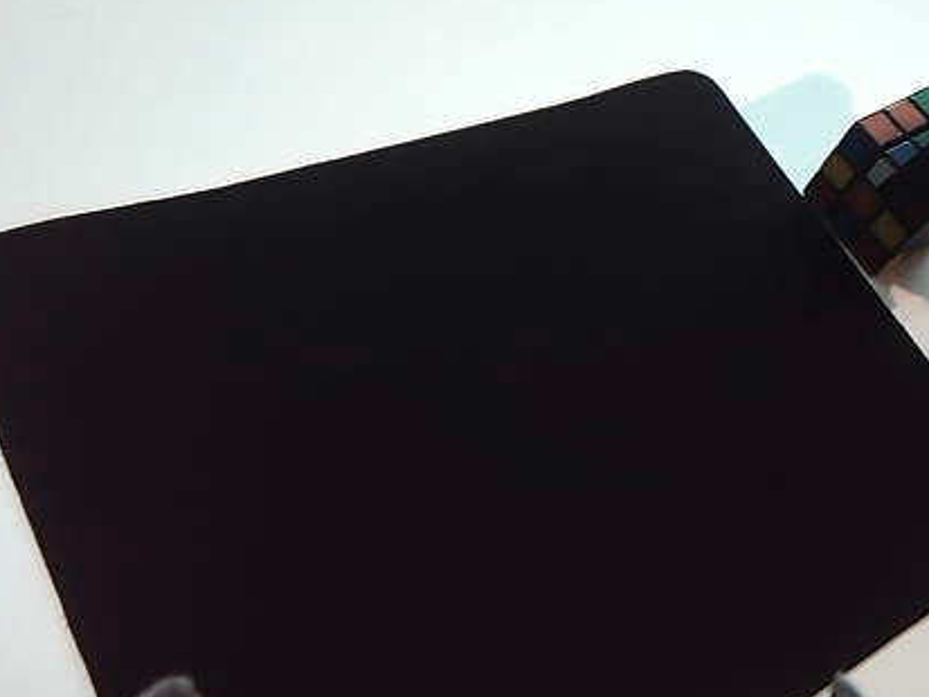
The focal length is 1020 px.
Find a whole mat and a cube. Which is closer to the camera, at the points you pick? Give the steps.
Whole mat: at (477, 444), depth ≈ 39.3 cm
Cube: at (880, 180), depth ≈ 47.5 cm
Depths: 39.3 < 47.5
Closer: whole mat
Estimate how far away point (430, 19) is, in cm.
50.9
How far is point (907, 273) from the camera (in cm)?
51.8
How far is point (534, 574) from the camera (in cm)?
37.2
